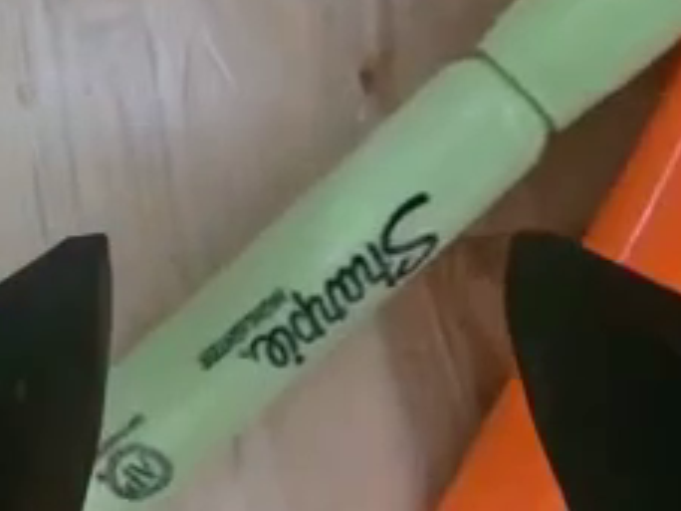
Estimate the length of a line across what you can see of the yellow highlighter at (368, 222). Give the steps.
Real size ≈ 1.6 cm
Endpoints: (329, 178), (415, 273)
Size in the image = √((415 - 329)² + (273 - 178)²) = 128 px
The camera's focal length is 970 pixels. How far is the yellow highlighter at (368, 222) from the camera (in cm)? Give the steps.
Distance = focal length · real size / size in the image = 970 · 1.6 / 128 = 12.1 cm
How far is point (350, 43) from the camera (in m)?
0.134
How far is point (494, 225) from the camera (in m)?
0.133
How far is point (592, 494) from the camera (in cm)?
8.8
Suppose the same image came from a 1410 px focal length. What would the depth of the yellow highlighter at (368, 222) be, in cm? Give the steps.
Distance = focal length · real size / size in the image = 1410 · 1.6 / 128 = 17.6 cm
